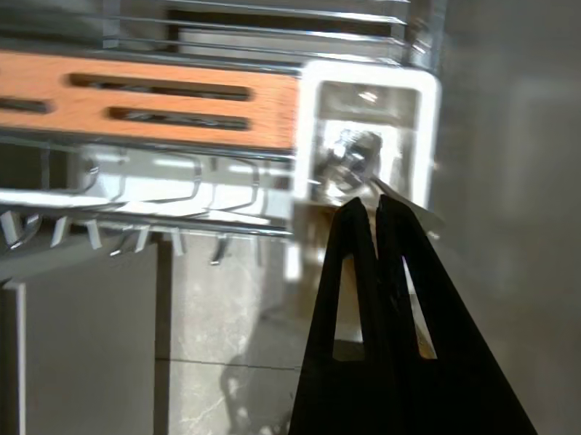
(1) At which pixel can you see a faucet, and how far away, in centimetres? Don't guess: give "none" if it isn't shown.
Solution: none
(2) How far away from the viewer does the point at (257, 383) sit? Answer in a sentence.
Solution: The depth is 88.1 cm.
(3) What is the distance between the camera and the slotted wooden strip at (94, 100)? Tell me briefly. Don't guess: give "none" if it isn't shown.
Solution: About 34.1 cm.
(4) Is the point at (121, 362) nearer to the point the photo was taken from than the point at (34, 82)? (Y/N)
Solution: N.
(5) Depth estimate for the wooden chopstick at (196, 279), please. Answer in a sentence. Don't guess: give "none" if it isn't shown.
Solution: none
